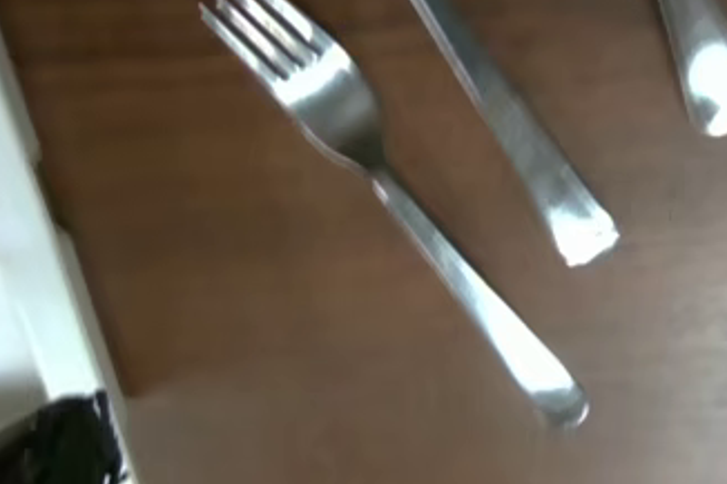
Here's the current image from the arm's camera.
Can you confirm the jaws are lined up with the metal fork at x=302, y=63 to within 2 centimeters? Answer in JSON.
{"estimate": false}

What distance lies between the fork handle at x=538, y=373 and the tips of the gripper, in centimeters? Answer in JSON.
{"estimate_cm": 18.0}

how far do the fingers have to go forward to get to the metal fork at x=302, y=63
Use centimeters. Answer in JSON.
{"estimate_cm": 15.2}

